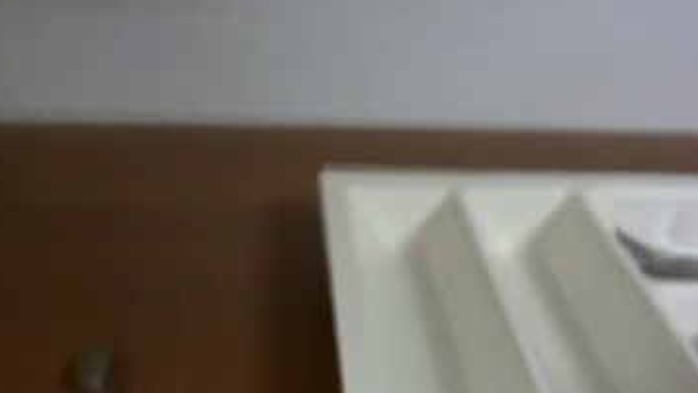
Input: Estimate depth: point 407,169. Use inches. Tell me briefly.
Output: Roughly 22.3 inches.
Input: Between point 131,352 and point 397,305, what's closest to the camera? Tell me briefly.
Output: Closer: point 131,352
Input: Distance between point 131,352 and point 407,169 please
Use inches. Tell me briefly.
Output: Close to 11.7 inches.
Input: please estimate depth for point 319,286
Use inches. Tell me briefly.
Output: 16.7 inches or so.
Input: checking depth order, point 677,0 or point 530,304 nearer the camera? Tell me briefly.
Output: Point 530,304 is the nearer one.
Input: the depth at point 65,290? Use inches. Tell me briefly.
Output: Around 15.4 inches.
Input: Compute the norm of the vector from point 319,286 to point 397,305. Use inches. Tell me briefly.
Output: Roughly 2.1 inches.
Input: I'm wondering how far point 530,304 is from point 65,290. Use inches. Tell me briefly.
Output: ~12.0 inches
